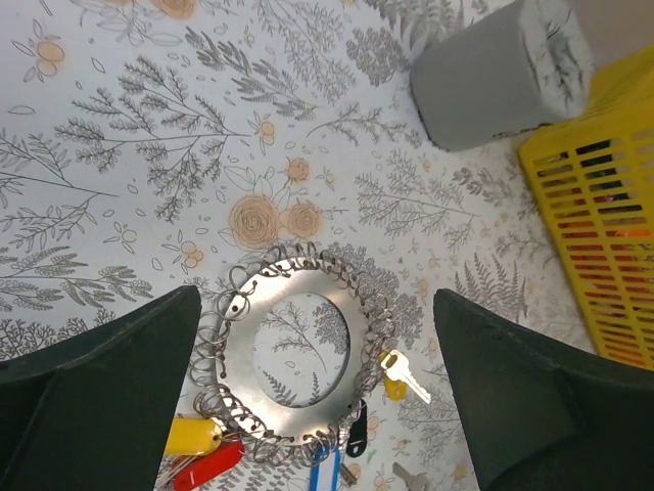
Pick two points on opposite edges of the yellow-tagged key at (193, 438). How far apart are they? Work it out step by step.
Actual size ≈ 2.2 cm
Opposite edges: (193, 418), (193, 454)
Size in pixels = 454 - 418 = 36 px
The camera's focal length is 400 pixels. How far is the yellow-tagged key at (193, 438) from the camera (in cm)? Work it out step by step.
Depth = focal length × actual size / size in pixels = 400 × 2.2 / 36 = 24.4 cm
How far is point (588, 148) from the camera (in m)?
0.403
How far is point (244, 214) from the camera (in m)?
0.288
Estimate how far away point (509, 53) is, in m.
0.300
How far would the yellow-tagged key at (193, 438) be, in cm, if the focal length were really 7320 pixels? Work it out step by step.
Depth = focal length × actual size / size in pixels = 7320 × 2.2 / 36 = 447.3 cm
